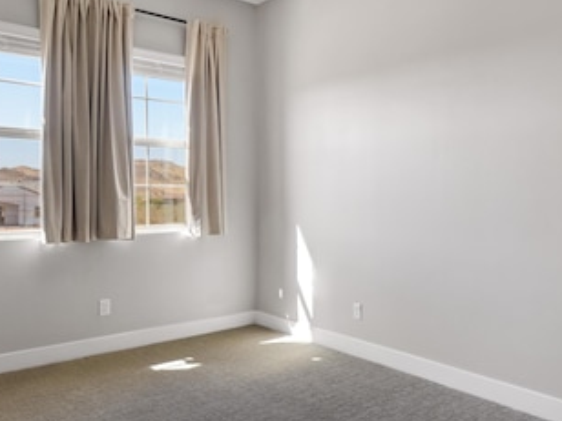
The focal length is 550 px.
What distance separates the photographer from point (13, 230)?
14.2 ft

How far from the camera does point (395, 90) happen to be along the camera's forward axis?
13.2 feet

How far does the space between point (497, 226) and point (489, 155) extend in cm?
45

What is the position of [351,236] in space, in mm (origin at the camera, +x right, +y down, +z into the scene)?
(582, 206, 4435)

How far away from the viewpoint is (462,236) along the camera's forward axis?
11.5 ft

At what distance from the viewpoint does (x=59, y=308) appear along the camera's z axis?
4466 mm

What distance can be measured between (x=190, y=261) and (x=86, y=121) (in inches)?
58.8

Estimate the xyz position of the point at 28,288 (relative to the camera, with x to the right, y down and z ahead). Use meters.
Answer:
(-1.82, 0.57, 4.34)

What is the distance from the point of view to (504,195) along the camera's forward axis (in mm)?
3249

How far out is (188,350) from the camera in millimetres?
4644

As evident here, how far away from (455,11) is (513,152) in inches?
41.6

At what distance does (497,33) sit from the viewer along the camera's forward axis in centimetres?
329

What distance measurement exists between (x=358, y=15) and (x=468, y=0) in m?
1.07

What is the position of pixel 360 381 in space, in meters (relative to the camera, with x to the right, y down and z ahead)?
(0.56, 1.18, 3.76)

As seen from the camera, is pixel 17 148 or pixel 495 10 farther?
pixel 17 148

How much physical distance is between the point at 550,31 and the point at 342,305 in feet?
8.48

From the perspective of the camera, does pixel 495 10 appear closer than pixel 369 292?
Yes

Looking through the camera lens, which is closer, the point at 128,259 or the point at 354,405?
the point at 354,405

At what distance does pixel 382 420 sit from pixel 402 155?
72.1 inches

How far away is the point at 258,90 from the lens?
5.48 metres

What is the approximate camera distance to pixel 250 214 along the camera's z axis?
5494 mm
